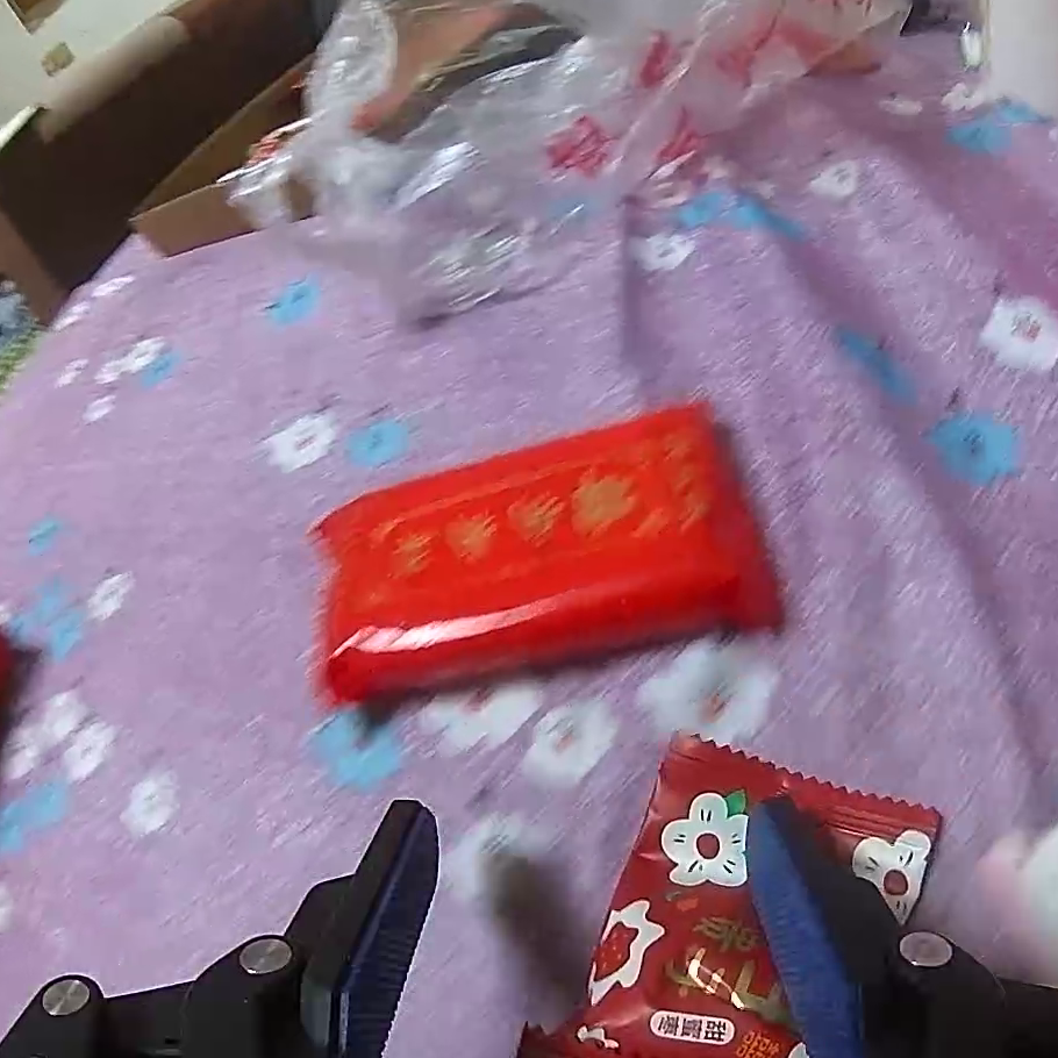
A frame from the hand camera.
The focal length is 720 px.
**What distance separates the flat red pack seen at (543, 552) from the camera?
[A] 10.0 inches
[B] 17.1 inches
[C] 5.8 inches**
[C]

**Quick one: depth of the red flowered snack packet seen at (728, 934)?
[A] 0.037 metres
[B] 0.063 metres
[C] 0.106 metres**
[C]

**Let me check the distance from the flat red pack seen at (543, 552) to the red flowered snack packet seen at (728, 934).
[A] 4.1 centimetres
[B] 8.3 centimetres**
[B]

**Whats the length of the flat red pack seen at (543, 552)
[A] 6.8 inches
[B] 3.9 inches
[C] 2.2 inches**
[B]

